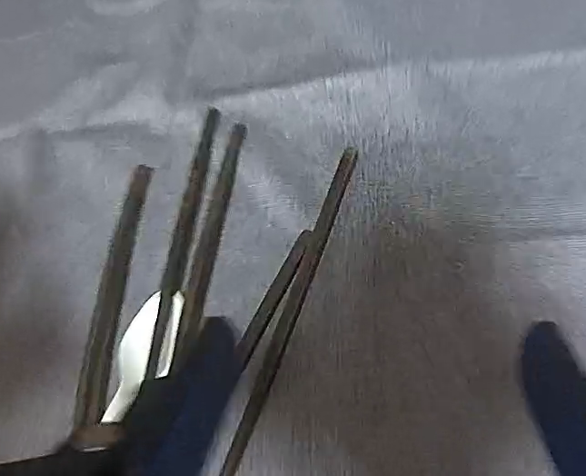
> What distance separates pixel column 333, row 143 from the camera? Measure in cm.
about 27.3 cm
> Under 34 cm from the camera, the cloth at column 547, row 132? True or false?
true
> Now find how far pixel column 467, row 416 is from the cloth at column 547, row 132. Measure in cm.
about 14.1 cm
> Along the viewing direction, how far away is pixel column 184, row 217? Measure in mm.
about 275 mm
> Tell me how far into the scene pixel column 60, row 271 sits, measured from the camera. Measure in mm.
about 280 mm
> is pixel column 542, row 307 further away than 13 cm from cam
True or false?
true
